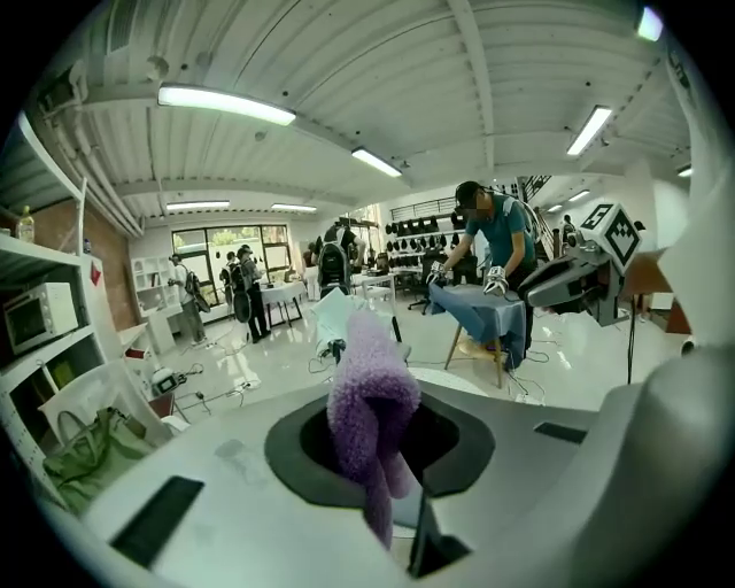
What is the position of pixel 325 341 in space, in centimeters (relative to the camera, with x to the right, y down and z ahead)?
(-26.3, 29.1, 98.7)

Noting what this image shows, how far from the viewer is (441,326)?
2.43m

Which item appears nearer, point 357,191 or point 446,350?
point 446,350

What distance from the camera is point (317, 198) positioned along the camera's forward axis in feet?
13.30

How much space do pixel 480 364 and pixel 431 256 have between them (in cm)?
231.4

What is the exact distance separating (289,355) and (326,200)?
393.2 cm

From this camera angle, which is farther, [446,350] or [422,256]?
[422,256]

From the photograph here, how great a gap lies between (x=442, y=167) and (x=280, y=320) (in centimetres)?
477.6

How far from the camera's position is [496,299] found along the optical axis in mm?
1040

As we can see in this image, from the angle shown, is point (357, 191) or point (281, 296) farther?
point (357, 191)

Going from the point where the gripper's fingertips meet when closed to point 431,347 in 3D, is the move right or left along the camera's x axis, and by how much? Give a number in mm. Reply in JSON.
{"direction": "right", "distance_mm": 729}

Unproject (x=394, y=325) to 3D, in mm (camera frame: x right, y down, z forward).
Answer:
(183, 246, 1273)

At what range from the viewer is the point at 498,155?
2395 millimetres

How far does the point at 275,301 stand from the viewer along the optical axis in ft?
9.09

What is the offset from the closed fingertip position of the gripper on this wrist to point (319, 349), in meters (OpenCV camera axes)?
(-0.306, 0.286, 0.870)

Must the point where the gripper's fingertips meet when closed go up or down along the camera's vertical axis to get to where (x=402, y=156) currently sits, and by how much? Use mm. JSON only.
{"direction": "up", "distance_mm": 2626}

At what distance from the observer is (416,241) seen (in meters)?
3.91

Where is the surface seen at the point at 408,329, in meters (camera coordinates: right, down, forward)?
(0.571, 0.543, 2.518)

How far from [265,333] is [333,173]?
342.8 cm

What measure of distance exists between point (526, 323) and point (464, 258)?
198.4 centimetres

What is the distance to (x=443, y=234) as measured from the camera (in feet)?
11.44

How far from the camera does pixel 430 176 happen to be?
3.62m

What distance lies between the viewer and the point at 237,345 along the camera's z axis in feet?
7.89

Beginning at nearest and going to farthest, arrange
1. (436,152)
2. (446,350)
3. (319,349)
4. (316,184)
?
(319,349) < (446,350) < (436,152) < (316,184)

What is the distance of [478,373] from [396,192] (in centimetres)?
456.4

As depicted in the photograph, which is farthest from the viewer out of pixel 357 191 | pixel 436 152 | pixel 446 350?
pixel 357 191

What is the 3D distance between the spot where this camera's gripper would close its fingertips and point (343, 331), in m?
1.03
